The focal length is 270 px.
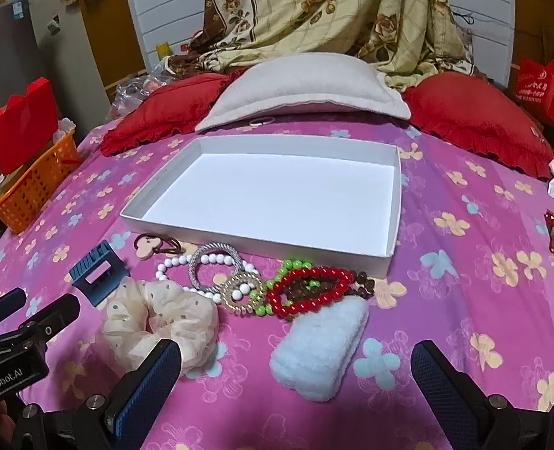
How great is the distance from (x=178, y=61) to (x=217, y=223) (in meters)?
0.977

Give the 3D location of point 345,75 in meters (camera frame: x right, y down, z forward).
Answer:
(0.128, -0.300, 0.472)

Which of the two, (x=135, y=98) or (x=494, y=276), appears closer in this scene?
(x=494, y=276)

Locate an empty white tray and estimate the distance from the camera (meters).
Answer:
[396, 198], 0.280 meters

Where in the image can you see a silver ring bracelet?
(212,270)

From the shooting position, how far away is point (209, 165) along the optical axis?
44.0 cm

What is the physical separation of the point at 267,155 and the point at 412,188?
22.5cm

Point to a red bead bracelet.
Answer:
[312,289]

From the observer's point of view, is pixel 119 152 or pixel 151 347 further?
pixel 119 152

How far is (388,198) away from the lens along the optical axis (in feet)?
1.035

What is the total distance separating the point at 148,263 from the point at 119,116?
91.8cm

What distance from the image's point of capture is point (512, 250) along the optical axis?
0.753 feet

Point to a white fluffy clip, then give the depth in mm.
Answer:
(320,347), 164 mm

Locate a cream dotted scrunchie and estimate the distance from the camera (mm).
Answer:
(158,320), 219 mm

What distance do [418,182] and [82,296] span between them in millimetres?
465

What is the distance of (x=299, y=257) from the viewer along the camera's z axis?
0.832 feet

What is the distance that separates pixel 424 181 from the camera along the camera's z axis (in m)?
0.333

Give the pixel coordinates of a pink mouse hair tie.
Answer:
(146, 246)

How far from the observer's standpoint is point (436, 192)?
0.313 meters

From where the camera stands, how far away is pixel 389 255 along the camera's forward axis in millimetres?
213

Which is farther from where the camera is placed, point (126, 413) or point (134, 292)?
point (134, 292)

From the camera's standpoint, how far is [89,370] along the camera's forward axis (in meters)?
0.202

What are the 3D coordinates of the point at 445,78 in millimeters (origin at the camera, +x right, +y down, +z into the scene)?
(372, -355, 478)
